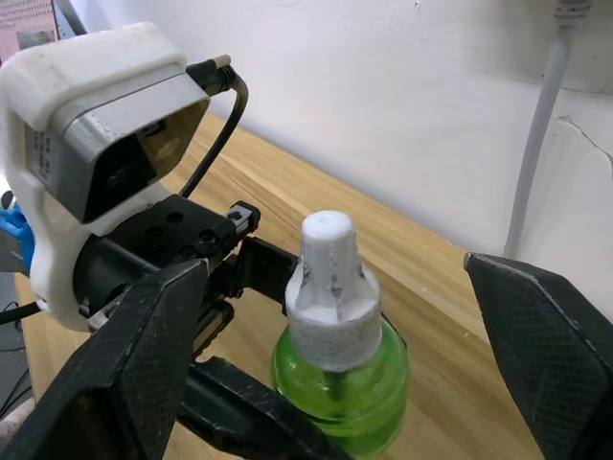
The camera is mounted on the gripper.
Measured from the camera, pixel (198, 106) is 4.3 in away.
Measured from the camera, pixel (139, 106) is 3.7 in away.
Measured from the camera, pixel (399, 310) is 11.7 in away.
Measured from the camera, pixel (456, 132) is 12.6 in away.
